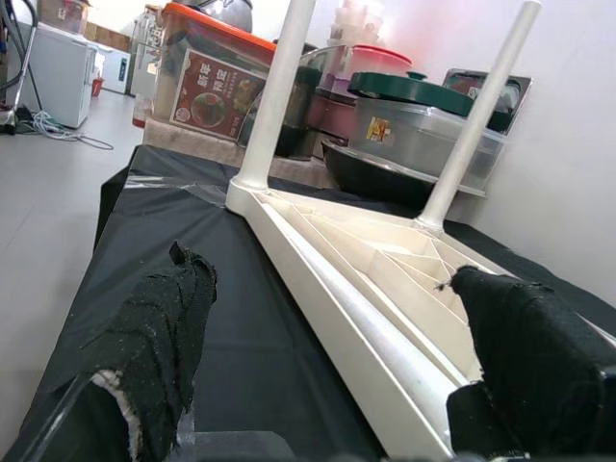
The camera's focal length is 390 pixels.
Which of these two is further from the camera: the spot at pixel [301, 133], the spot at pixel [89, 314]?
spot at pixel [301, 133]

how far is the spot at pixel [131, 392] from the spot at pixel [264, 249] in real life
(Unit: cm)
37.8

Is distance camera to the spot at pixel [251, 152] smaller than 29 centimetres?
no

